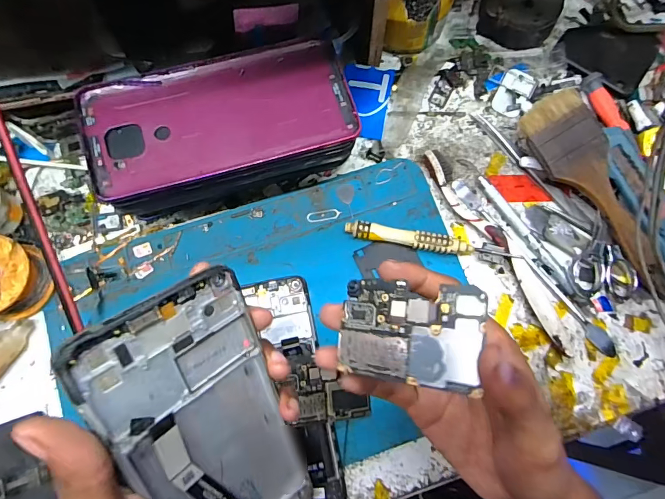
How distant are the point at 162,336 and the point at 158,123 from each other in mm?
148

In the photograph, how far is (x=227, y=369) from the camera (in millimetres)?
181

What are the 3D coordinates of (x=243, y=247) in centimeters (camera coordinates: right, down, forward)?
(-6.6, -0.1, 29.6)

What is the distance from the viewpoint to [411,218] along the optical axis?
0.987ft

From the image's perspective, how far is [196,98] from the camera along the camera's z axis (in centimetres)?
25.2

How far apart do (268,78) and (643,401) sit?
33.8 cm

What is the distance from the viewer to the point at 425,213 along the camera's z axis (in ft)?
0.993

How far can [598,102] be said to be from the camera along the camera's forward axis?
31.3 centimetres

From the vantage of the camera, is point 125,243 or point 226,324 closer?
point 226,324

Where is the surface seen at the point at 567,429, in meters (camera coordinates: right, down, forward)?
(0.165, 0.126, 0.264)

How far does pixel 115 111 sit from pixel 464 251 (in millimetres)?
245

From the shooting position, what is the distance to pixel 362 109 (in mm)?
319

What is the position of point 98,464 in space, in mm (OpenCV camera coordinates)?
(-80, 73, 134)

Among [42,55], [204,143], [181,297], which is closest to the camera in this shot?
[181,297]

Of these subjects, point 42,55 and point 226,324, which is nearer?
point 226,324

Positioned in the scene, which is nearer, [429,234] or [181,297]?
[181,297]

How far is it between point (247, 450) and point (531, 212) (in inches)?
10.19

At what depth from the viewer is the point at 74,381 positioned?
0.135m

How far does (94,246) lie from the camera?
0.298 m

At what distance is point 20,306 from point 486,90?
387 millimetres

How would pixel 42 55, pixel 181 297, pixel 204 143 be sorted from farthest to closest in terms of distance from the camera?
pixel 42 55
pixel 204 143
pixel 181 297

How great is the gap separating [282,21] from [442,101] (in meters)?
0.144

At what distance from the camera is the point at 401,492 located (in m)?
0.257
